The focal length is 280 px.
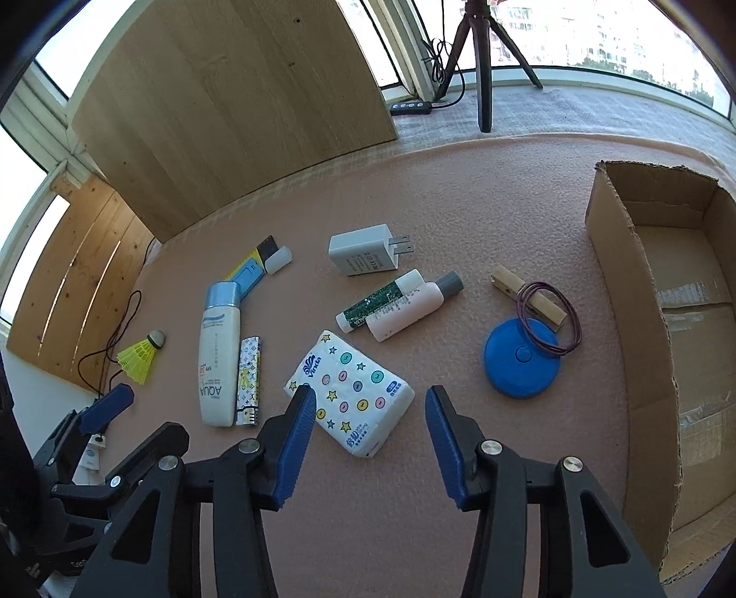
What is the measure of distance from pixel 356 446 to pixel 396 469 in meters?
0.035

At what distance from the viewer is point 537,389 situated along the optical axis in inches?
5.54

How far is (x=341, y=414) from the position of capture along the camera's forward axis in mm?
165

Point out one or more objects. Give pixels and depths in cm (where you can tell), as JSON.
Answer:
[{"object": "cardboard box", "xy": [616, 258]}, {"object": "pink mat", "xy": [459, 193], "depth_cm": 23.5}, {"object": "tissue pack", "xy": [354, 391], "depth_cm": 16.7}]

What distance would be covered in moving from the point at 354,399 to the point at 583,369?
14.8 cm

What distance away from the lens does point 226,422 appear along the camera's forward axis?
0.219m

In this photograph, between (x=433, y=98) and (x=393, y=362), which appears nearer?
(x=393, y=362)

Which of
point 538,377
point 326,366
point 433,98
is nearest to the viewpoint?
point 538,377

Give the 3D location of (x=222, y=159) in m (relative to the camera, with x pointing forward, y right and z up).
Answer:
(0.347, -0.228, 0.249)

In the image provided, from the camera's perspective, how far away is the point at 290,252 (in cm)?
28.1

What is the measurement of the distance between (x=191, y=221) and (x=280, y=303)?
37.1 cm

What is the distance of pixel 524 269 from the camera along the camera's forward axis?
18.4 centimetres

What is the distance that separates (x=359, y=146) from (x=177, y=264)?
1.194 ft

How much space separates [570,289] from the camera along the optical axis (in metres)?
0.164

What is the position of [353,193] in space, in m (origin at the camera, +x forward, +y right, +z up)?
(0.291, -0.018, 0.139)

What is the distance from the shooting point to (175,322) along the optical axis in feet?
1.109

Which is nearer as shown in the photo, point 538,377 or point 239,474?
point 239,474

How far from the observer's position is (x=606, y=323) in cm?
14.4
